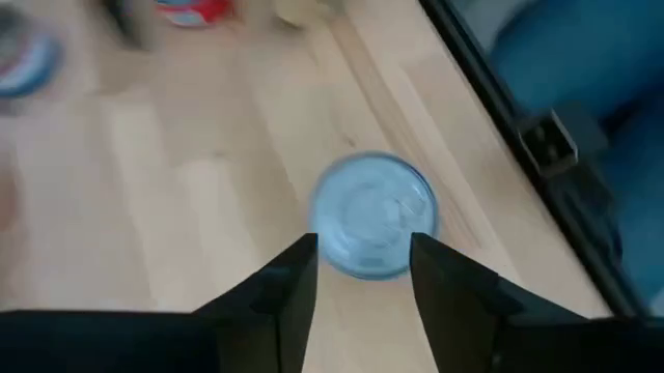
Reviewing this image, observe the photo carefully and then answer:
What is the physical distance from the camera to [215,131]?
0.314 m

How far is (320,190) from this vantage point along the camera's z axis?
0.755ft

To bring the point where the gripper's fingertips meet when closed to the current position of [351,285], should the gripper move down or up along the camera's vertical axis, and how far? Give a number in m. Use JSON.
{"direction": "down", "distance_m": 0.059}

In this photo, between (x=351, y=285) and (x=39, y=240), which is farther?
(x=39, y=240)

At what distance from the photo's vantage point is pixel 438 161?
296 millimetres

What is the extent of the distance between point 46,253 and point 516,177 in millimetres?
416

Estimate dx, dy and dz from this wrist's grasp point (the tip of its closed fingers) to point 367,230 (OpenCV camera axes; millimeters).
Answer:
(12, 8, 113)

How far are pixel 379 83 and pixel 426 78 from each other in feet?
0.150

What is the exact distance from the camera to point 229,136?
0.312 metres

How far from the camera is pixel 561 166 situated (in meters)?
0.258

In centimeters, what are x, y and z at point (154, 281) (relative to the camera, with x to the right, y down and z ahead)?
(-15.2, 7.8, 28.1)

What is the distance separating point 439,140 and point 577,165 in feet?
0.345

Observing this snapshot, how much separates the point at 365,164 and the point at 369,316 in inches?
4.86

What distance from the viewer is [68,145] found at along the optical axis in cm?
31.8

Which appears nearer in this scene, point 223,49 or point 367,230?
point 367,230

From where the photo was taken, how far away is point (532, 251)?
0.272m

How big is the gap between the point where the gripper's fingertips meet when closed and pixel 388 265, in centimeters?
11.4

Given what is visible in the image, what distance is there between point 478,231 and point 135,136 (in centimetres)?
32.3

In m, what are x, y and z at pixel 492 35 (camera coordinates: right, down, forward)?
(0.162, -0.159, 0.344)

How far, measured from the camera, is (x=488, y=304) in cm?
6.2

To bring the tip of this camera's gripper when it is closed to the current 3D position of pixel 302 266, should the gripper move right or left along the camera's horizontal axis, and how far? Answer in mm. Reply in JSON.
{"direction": "left", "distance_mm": 18}

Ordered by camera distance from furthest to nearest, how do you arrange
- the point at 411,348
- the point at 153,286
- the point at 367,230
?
the point at 153,286 → the point at 411,348 → the point at 367,230

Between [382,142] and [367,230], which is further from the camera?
[382,142]

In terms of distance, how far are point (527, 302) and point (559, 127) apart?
0.235m

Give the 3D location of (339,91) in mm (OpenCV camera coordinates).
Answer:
(4, -92, 319)

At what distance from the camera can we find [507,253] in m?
0.273

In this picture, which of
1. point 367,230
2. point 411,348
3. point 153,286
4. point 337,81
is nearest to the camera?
point 367,230
